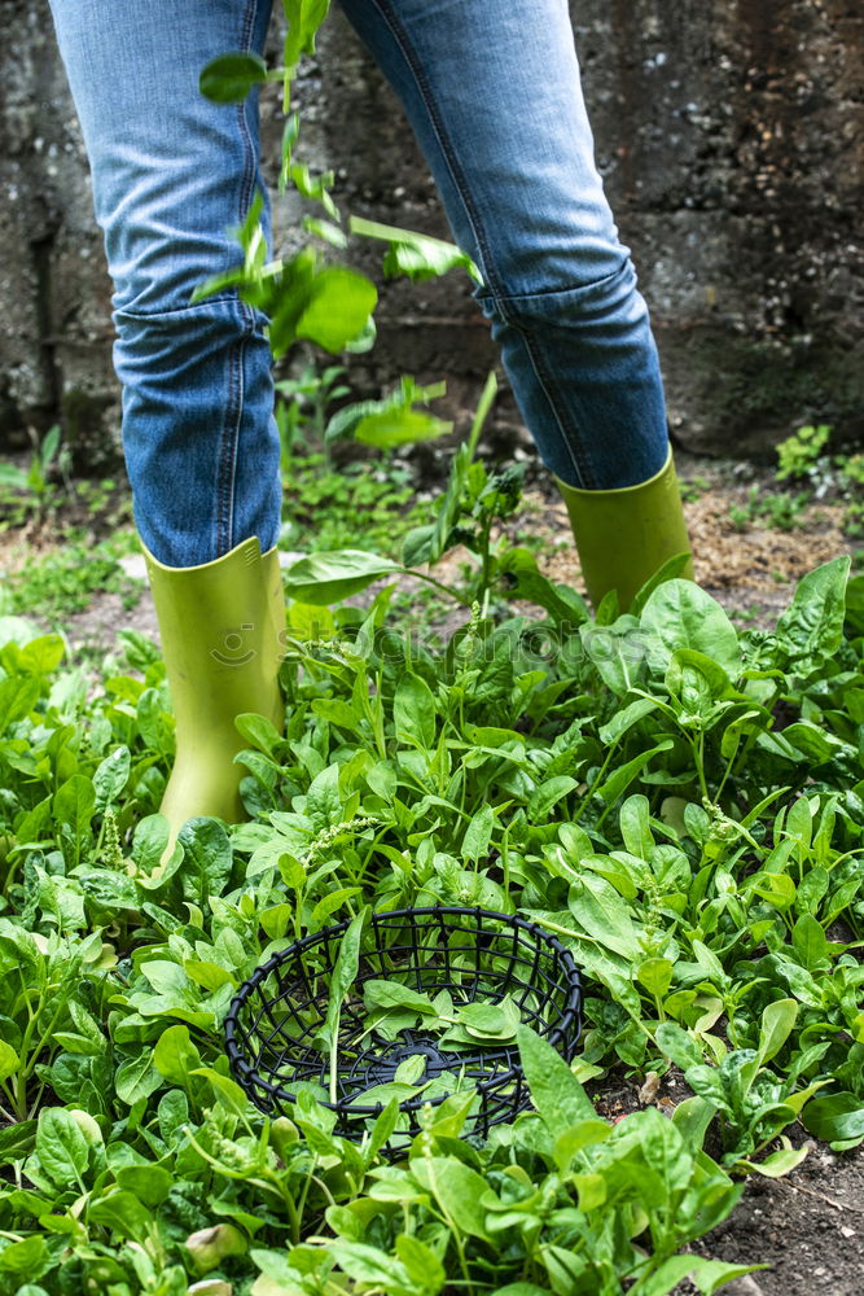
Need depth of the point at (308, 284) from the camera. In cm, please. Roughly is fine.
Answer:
118 centimeters from the camera.
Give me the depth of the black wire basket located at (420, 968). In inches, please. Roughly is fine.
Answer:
Somewhere near 56 inches.
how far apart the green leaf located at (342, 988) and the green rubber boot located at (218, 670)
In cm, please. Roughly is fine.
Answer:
~44 centimeters
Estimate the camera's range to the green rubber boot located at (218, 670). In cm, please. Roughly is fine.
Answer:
The depth is 172 centimeters.
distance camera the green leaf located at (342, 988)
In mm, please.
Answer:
I'd estimate 1370 millimeters.
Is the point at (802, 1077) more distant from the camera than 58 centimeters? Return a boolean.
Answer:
true
